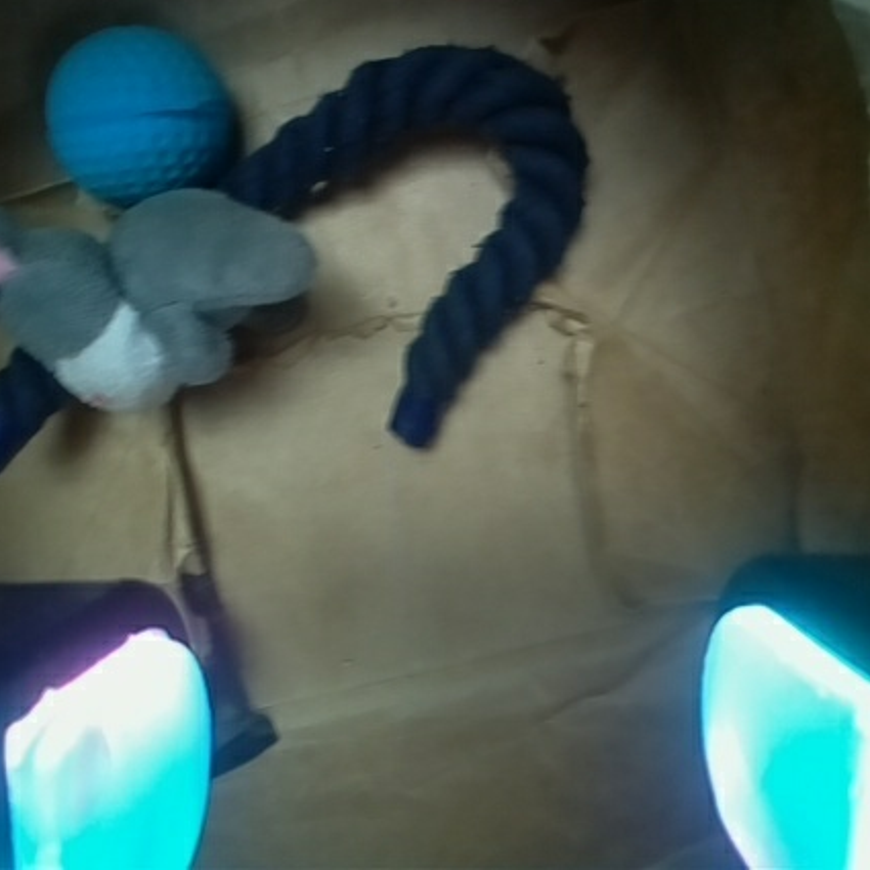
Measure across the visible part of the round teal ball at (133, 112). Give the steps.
True size ≈ 4.1 cm
Edge pixels: (47, 137), (226, 87)
Size in the image = √((226 - 47)² + (137 - 87)²) = 186 px
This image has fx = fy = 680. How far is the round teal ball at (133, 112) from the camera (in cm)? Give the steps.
Distance from the camera = focal length × true size / size in the image = 680 × 4.1 / 186 = 15.0 cm
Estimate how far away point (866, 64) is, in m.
0.063
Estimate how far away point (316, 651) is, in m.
0.181
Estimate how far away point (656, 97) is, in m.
0.164
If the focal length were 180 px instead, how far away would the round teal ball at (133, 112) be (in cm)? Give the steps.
Distance from the camera = focal length × true size / size in the image = 180 × 4.1 / 186 = 4.0 cm
